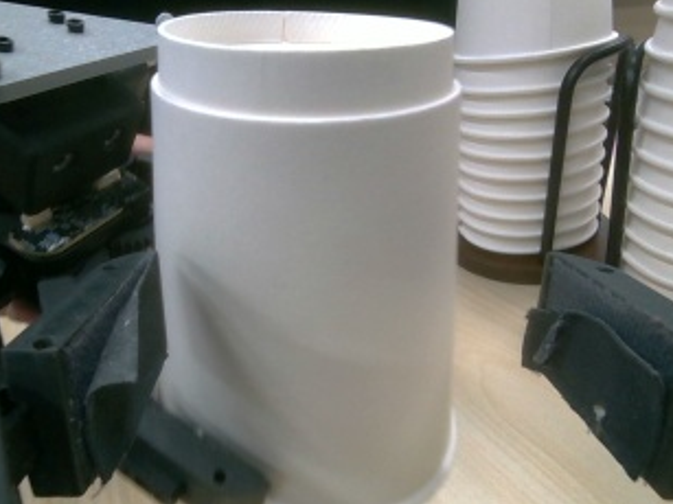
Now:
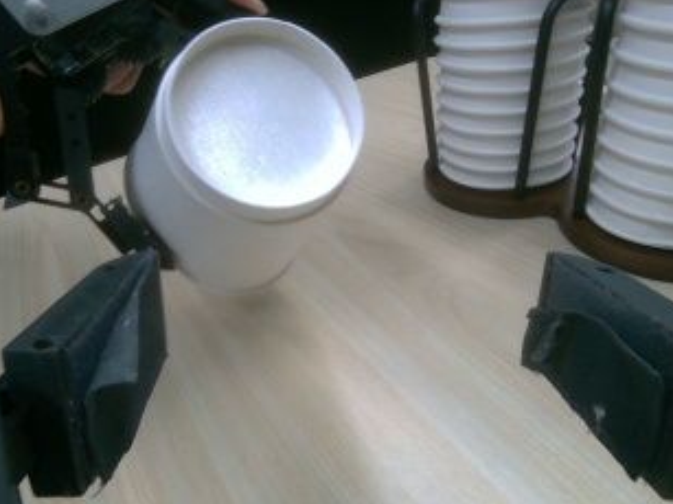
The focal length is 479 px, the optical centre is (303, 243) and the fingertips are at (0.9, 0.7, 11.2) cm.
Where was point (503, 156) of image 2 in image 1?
[527, 221]
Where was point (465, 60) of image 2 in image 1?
[485, 127]
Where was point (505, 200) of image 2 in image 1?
[531, 265]
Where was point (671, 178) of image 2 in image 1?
out of view
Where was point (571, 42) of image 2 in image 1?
[591, 107]
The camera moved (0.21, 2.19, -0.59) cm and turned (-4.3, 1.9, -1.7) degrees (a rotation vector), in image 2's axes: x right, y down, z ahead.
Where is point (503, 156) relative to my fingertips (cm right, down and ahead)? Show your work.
Same point in image 1: (527, 221)
Lens distortion: small
Corrected for the turn = (527, 221) rotated by (4.3, -1.9, 1.7) degrees = (510, 192)
Disparity in y = 192 - 156 = 36 px
Pixels from centre = 192 - 243 = -51 px
Depth = (focal length * move down - pixels from centre * move ahead) / disparity = (479 * 2.19 - (-51) * (-0.59)) / 36 = (1049.01 - 30.09) / 36 = 1018.92 / 36 = 28.3 cm
Right of the camera = (x - centre x) * depth / focal length = (503 - 303) * 28.3 / 479 = 11.8 cm
Down from the camera = (y - centre y) * depth / focal length = (156 - 243) * 28.3 / 479 = -5.1 cm
From the fingertips = (right, down, depth) - fingertips = (11.8, -5.1, 28.3) - (0.9, 0.7, 11.2) = (10.9, -5.8, 17.1) cm
Between the fingers? no
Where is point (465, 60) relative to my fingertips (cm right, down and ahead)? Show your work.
Same point in image 1: (485, 127)
Lens distortion: small
Corrected for the turn = (485, 127) rotated by (4.3, -1.9, 1.7) degrees = (475, 95)
Disparity in y = 95 - 60 = 35 px
Pixels from centre = 95 - 243 = -148 px
Depth = (focal length * move down - pixels from centre * move ahead) / disparity = (479 * 2.19 - (-148) * (-0.59)) / 35 = (1049.01 - 87.32) / 35 = 961.69 / 35 = 27.5 cm
Right of the camera = (x - centre x) * depth / focal length = (465 - 303) * 27.5 / 479 = 9.3 cm
Down from the camera = (y - centre y) * depth / focal length = (60 - 243) * 27.5 / 479 = -10.5 cm
From the fingertips = (right, down, depth) - fingertips = (9.3, -10.5, 27.5) - (0.9, 0.7, 11.2) = (8.4, -11.2, 16.3) cm
Between the fingers? no
